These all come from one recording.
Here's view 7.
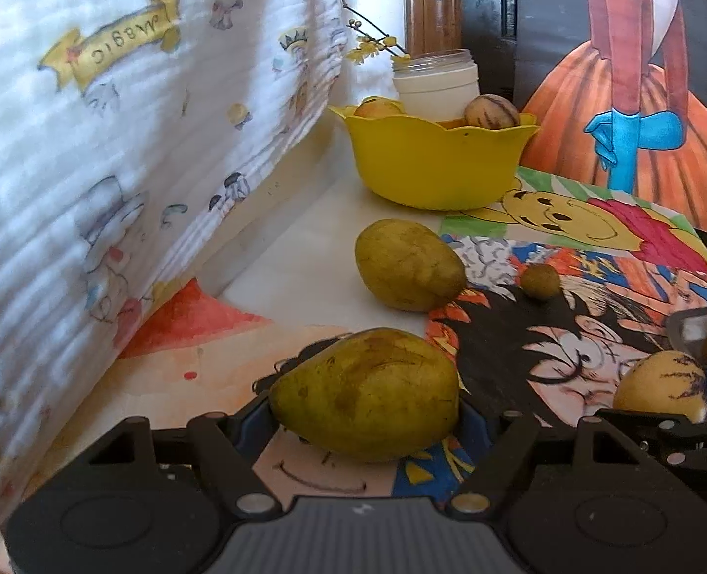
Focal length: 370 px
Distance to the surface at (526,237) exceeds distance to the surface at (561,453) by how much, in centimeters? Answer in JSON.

{"answer_cm": 22.4}

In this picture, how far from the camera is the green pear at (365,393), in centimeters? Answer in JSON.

{"answer_cm": 11.0}

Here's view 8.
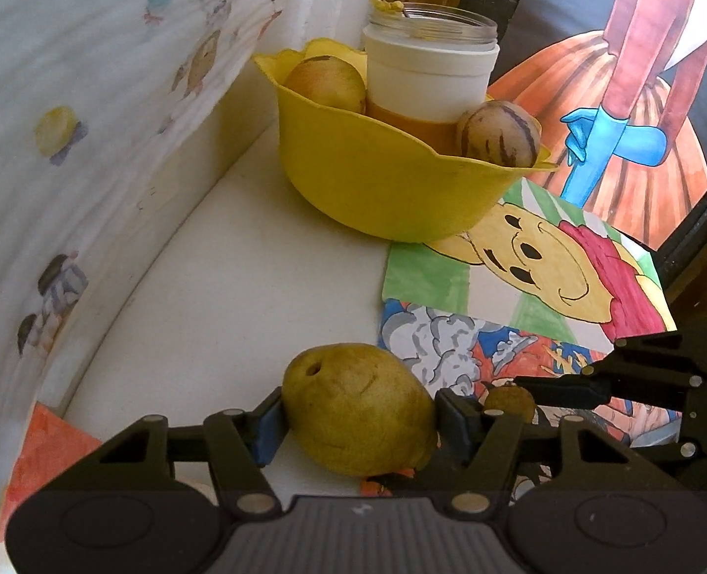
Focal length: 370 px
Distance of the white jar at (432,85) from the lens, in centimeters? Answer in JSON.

{"answer_cm": 17.6}

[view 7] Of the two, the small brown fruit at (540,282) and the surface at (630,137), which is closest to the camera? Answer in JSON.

{"answer": "small brown fruit at (540,282)"}

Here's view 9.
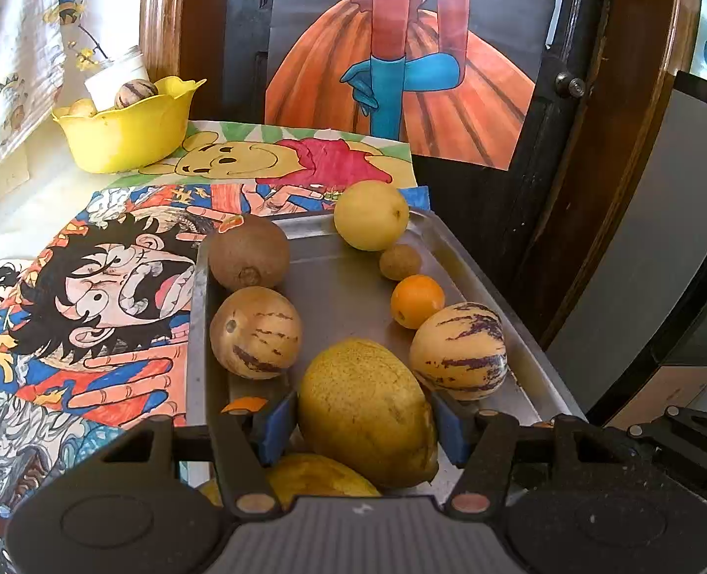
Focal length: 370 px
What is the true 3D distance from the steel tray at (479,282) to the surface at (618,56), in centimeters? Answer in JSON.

{"answer_cm": 74.2}

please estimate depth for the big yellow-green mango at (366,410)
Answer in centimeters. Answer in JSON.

{"answer_cm": 11.6}

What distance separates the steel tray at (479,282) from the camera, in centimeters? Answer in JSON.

{"answer_cm": 25.1}

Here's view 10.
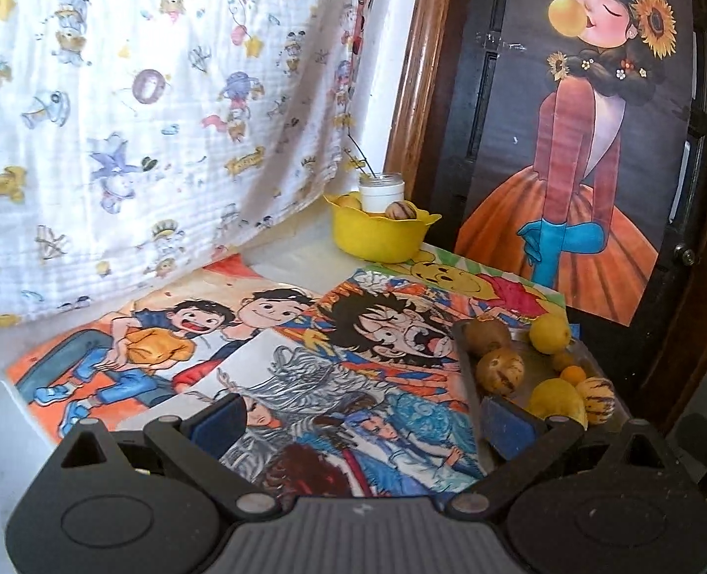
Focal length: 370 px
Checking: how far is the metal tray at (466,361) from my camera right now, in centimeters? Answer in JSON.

{"answer_cm": 38.0}

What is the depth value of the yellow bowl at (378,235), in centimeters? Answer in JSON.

{"answer_cm": 61.6}

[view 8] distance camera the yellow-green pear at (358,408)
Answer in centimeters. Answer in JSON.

{"answer_cm": 11.4}

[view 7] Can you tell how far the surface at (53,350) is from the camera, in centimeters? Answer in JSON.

{"answer_cm": 9.5}

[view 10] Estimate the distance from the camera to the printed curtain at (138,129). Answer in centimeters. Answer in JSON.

{"answer_cm": 27.0}

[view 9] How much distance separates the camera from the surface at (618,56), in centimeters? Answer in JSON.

{"answer_cm": 51.2}

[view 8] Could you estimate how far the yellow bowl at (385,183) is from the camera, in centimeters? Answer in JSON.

{"answer_cm": 19.7}

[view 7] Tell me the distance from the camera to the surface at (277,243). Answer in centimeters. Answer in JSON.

{"answer_cm": 29.7}

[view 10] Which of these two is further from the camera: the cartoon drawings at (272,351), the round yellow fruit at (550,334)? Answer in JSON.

{"answer": "round yellow fruit"}

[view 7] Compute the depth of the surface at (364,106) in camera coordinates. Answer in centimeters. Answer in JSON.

{"answer_cm": 32.9}

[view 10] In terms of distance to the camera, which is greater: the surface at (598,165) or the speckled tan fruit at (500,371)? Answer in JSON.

{"answer": "surface at (598,165)"}

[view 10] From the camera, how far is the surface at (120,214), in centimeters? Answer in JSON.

{"answer_cm": 28.3}

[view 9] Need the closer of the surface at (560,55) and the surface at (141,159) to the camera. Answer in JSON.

{"answer": "surface at (141,159)"}

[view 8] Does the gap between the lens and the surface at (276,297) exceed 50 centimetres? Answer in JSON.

{"answer": false}

